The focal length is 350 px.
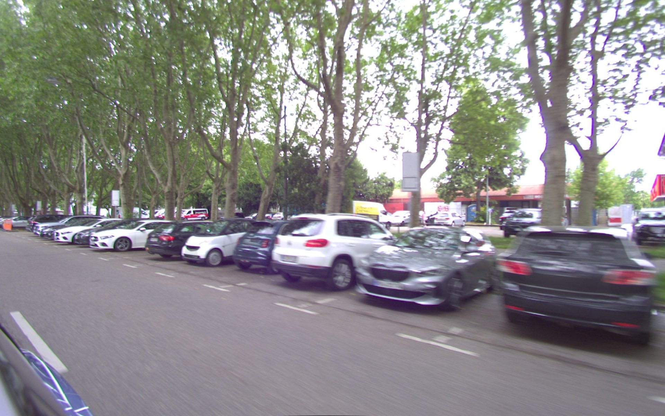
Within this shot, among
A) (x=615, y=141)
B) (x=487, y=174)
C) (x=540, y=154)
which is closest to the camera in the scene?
(x=540, y=154)

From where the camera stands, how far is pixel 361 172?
81.3ft

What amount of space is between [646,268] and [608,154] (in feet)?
40.8

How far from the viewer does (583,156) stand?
30.8m

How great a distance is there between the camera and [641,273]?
3.87 m

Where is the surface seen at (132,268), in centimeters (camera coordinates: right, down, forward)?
(-586, 181, 1039)

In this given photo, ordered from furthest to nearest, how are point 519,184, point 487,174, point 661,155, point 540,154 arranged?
point 661,155
point 519,184
point 487,174
point 540,154

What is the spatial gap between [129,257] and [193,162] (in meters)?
30.9

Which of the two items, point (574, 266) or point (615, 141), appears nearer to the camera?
point (574, 266)

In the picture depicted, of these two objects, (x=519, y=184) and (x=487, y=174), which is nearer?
(x=487, y=174)

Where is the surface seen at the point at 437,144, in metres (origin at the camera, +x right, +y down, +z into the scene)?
(6.53, -3.57, 20.50)

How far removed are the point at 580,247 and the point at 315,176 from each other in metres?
19.6

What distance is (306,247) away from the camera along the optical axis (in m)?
7.33

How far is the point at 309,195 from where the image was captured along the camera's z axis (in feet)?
76.4

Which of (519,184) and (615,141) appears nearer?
(615,141)

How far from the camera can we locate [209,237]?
36.2ft

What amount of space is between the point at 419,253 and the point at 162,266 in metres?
8.54

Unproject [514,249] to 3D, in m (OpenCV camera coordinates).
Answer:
(2.53, 0.56, 4.66)

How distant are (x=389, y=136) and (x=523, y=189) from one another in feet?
71.0

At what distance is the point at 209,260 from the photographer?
1075 centimetres

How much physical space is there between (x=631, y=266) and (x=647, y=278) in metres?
0.22

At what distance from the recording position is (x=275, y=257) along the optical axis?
778 centimetres

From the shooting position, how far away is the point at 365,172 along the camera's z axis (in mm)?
24702
